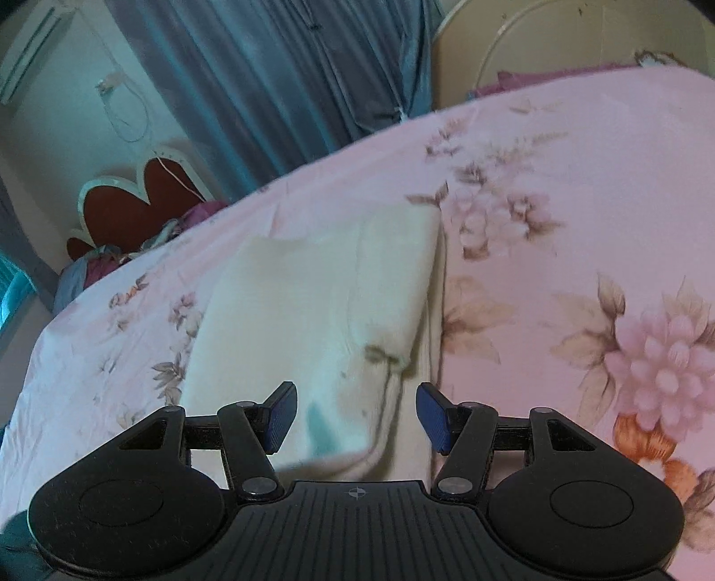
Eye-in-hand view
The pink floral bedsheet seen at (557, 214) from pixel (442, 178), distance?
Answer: Best guess: 144 mm.
